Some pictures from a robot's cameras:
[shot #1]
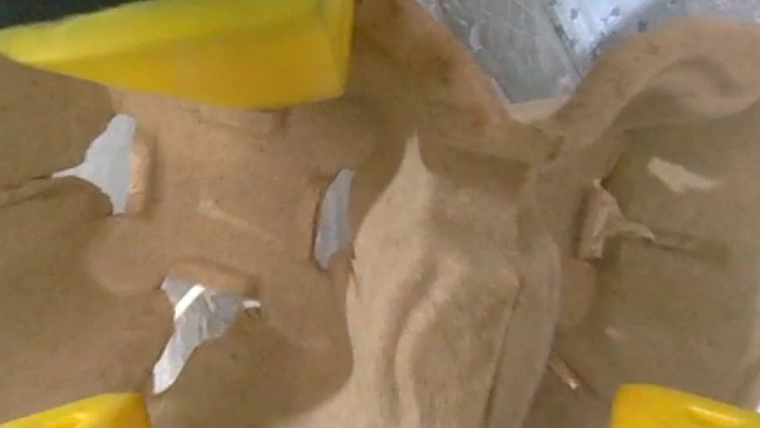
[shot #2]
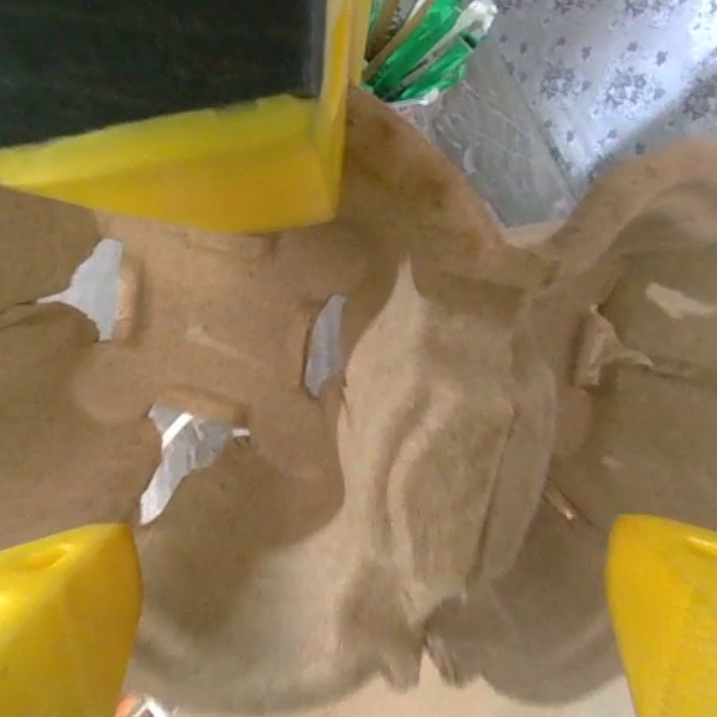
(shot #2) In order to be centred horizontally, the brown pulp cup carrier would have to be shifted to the left.
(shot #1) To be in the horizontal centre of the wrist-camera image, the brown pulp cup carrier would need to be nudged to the left.
